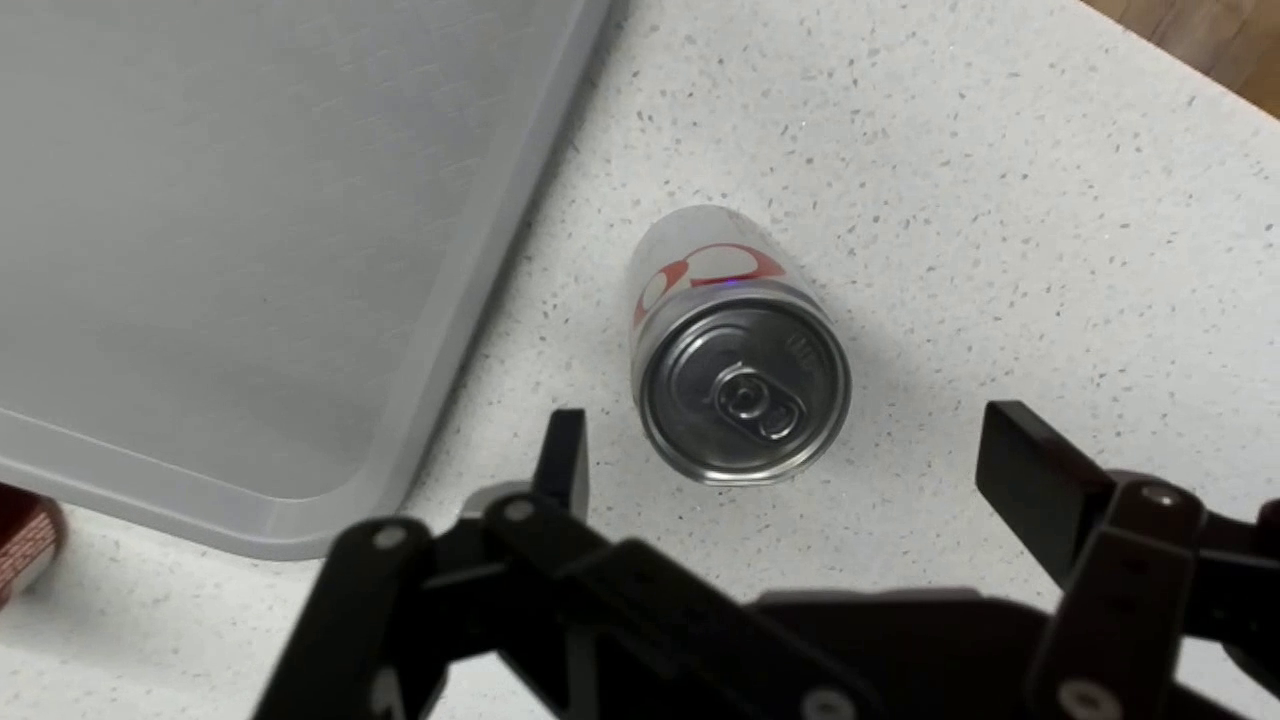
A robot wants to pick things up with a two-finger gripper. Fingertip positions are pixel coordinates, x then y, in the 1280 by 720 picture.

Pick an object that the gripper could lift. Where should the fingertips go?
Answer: [[601, 391], [853, 297]]

